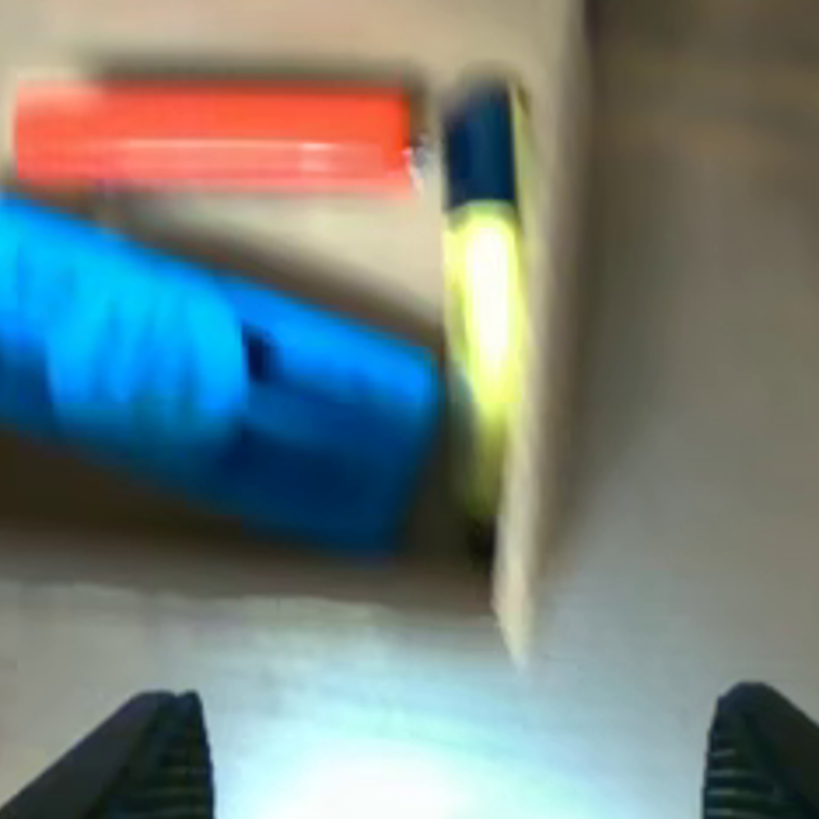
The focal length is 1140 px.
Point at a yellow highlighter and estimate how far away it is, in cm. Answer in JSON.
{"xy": [484, 120], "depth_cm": 29.0}
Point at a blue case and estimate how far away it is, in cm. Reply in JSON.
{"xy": [152, 362], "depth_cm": 29.2}
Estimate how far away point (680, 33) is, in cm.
30.6
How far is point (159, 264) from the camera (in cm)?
30.3
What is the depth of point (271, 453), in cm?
29.5
